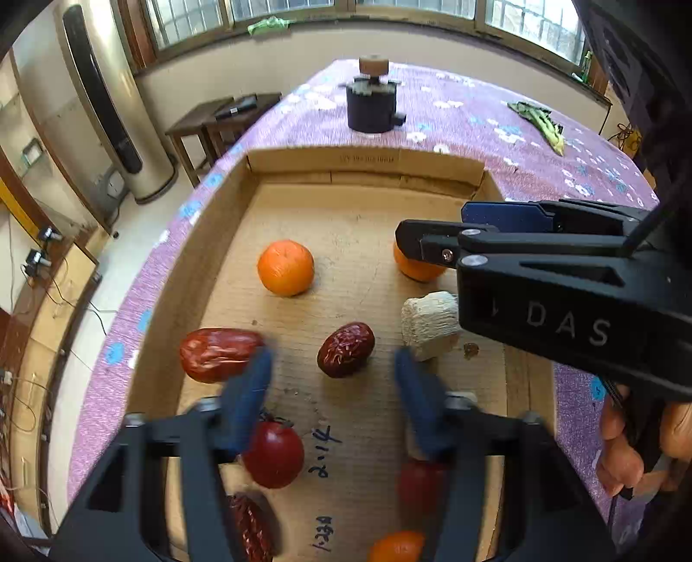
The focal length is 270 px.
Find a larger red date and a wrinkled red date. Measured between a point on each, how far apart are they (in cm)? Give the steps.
Larger red date: at (219, 353), depth ≈ 11.8 cm
Wrinkled red date: at (346, 349), depth ≈ 12.5 cm
Gap across the image ≈ 6.2 cm
Depth gap = 12.5 − 11.8 = 0.7 cm
Distance = √(gap across the image² + depth gap²) = √(6.2² + 0.7²) = 6.2 cm
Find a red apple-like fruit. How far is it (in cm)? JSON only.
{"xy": [273, 454], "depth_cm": 9.2}
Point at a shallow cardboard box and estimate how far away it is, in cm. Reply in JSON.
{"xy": [368, 162], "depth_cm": 19.6}
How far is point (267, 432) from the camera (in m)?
0.098
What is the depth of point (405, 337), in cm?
13.8
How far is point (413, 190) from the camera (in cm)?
20.8
